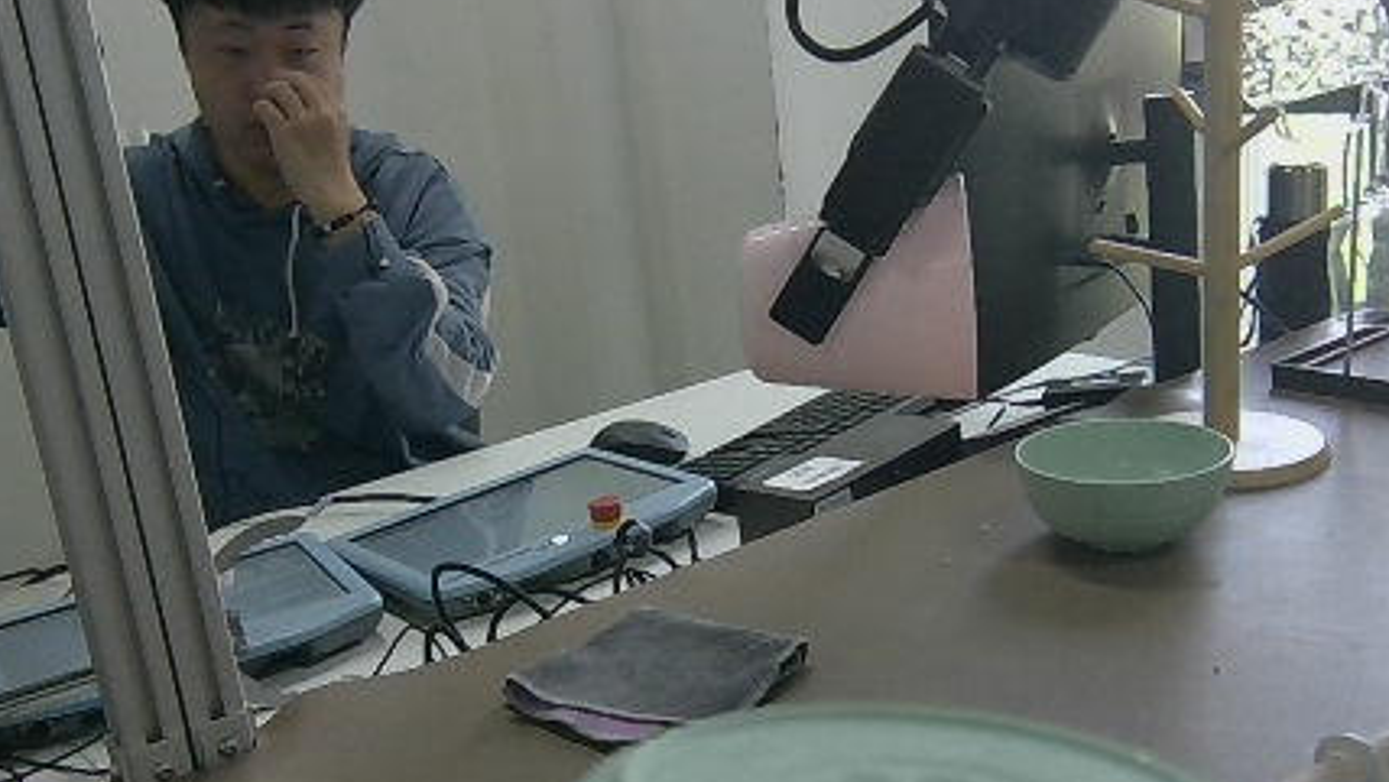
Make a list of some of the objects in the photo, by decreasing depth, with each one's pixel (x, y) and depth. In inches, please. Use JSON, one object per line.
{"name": "black keyboard", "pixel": [832, 413], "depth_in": 61.5}
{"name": "black computer mouse", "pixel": [644, 439], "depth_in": 60.4}
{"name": "green bowl", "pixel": [1166, 491], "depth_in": 35.2}
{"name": "gray cloth", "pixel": [647, 673], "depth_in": 32.1}

